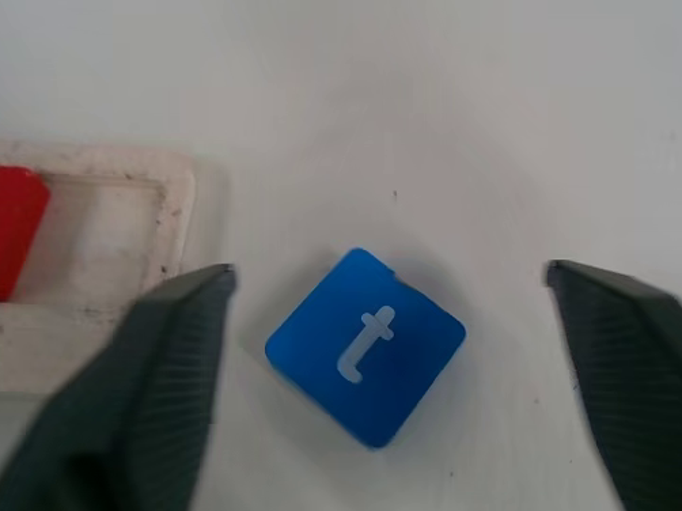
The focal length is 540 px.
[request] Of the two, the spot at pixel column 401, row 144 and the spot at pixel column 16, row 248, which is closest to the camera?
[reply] spot at pixel column 16, row 248
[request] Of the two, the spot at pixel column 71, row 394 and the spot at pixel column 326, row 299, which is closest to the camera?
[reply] spot at pixel column 71, row 394
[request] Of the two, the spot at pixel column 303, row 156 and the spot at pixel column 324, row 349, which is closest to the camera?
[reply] spot at pixel column 324, row 349
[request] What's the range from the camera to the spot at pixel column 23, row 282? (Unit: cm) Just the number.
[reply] 12.9
